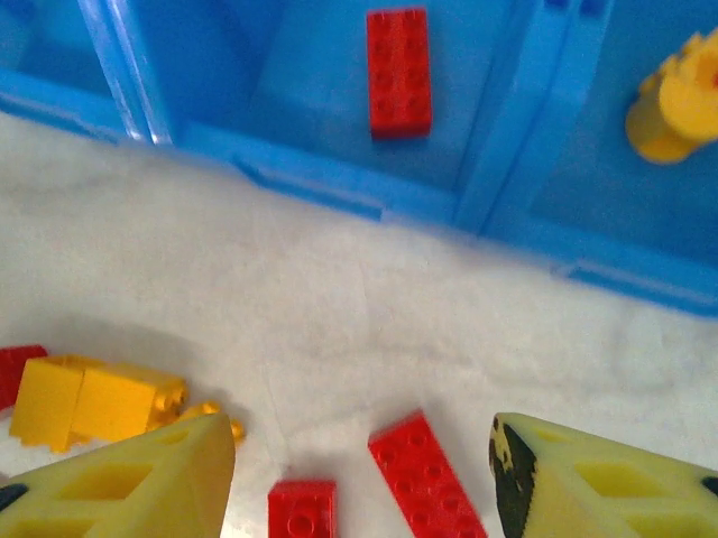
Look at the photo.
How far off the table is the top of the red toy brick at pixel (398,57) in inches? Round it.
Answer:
1 in
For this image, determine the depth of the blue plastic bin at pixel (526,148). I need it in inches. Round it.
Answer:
6 in
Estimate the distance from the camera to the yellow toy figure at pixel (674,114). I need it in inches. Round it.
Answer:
8 in
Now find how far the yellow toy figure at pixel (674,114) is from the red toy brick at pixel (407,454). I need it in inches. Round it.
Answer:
8 in
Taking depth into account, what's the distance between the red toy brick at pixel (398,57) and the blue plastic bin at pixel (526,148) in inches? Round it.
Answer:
4 in
